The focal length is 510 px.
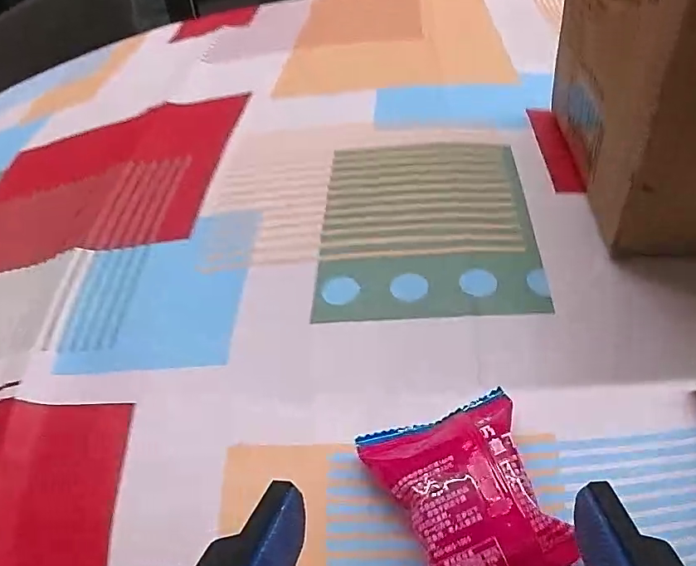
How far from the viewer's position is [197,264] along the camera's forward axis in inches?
10.27

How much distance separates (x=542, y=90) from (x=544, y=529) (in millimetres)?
315

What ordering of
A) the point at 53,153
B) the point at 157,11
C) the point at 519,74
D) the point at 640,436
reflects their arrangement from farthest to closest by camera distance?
the point at 157,11, the point at 53,153, the point at 519,74, the point at 640,436

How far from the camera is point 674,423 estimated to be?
0.542ft

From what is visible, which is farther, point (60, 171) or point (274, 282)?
point (60, 171)

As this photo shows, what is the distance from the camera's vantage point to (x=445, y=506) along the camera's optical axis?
0.455 ft

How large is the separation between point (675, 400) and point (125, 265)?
0.284 metres

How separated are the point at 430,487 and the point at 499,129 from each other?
24.1 cm

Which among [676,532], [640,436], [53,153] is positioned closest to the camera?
[676,532]

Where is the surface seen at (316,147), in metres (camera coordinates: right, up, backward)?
(-0.022, 0.086, -0.317)

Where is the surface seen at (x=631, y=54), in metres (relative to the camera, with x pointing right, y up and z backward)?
(0.112, 0.101, -0.175)

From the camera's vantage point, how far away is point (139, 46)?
546 mm

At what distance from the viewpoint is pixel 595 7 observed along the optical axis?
0.207m

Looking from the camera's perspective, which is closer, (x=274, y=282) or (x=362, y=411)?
(x=362, y=411)

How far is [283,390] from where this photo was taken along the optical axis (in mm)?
203

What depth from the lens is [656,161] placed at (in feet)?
0.580

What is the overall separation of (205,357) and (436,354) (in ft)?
0.334

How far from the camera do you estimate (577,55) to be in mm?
243

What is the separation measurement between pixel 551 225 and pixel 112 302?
0.763ft

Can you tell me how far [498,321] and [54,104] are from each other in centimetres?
54.2

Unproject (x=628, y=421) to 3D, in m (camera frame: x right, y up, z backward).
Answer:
(0.108, -0.052, -0.170)

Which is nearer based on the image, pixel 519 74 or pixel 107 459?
pixel 107 459

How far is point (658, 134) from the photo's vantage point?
0.168m
